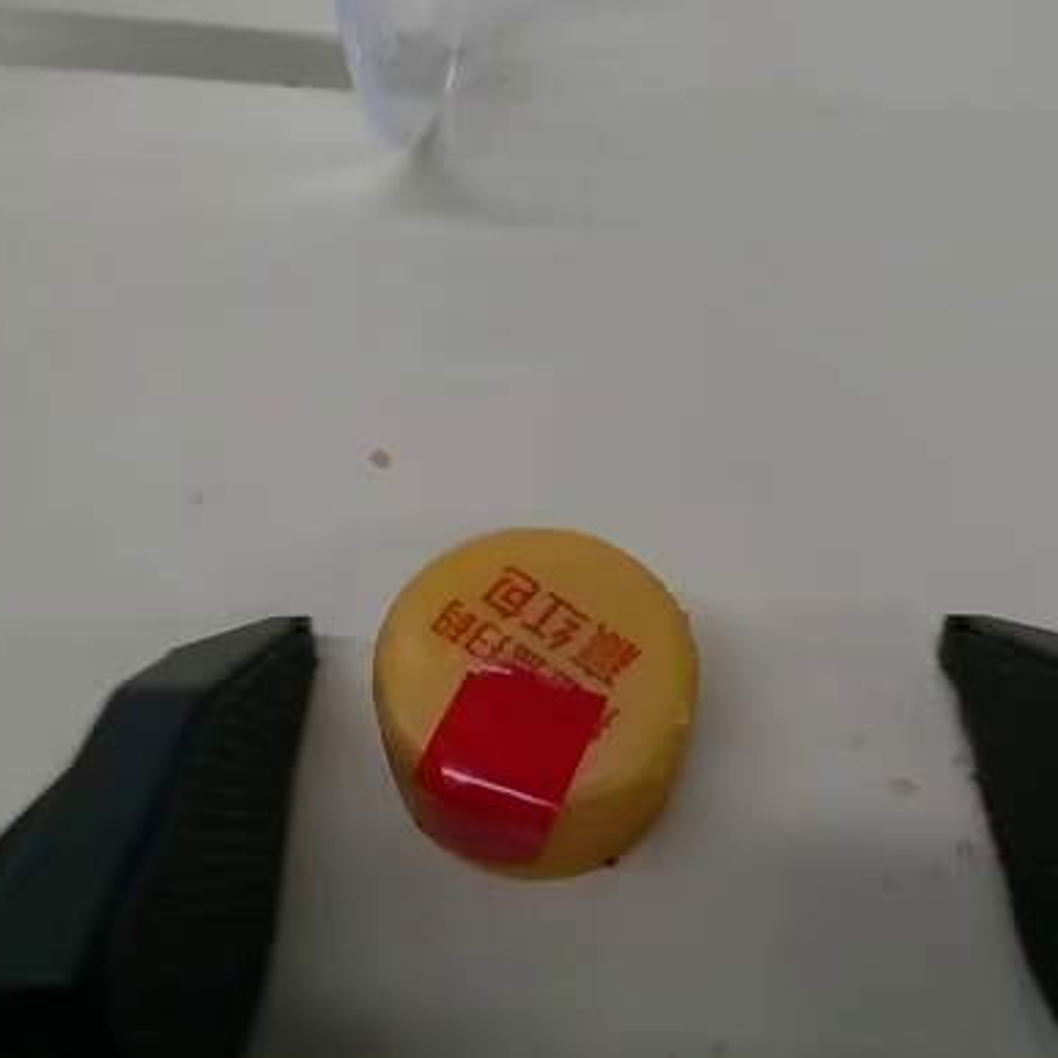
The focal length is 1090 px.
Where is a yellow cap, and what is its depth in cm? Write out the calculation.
Location: (538, 700)
Opposite edges: (535, 530), (535, 875)
Size in pixels = 875 − 530 = 345 px
Real size ≈ 3.0 cm
Depth = focal length × real size / size in pixels = 1090 × 3.0 / 345 = 9.5 cm
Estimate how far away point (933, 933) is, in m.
0.092
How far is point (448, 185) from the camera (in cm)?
14.5
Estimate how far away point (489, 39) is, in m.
0.158
